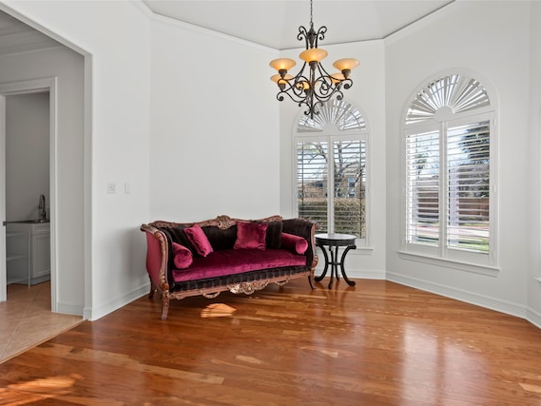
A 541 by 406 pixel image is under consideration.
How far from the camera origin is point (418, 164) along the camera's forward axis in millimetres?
4098

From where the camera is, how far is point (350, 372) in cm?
213

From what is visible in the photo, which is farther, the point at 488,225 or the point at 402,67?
the point at 402,67

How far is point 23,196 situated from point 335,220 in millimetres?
4505

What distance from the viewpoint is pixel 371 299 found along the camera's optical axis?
11.8 feet

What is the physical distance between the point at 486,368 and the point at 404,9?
406cm

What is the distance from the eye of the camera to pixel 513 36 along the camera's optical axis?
3.20 m

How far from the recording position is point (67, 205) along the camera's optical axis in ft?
10.3

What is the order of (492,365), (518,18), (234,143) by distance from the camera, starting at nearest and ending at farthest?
(492,365) < (518,18) < (234,143)

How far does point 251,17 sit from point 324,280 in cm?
380

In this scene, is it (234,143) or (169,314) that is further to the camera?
(234,143)

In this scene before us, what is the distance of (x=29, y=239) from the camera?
160 inches

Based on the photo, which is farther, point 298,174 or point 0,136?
point 298,174

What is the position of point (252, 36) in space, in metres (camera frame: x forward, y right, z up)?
(4.51, -0.26, 2.43)

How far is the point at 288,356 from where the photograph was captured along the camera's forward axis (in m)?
2.34

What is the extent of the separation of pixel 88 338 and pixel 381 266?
372cm

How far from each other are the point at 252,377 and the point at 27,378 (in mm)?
1489

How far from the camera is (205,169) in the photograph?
4310 millimetres

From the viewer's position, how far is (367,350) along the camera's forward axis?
242 centimetres

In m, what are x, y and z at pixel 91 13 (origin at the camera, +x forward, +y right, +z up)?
(2.97, -1.72, 1.82)

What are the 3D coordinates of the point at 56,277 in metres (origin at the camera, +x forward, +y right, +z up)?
(3.19, -2.21, -0.76)

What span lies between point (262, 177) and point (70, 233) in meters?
2.59

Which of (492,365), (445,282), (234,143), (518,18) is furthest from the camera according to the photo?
(234,143)
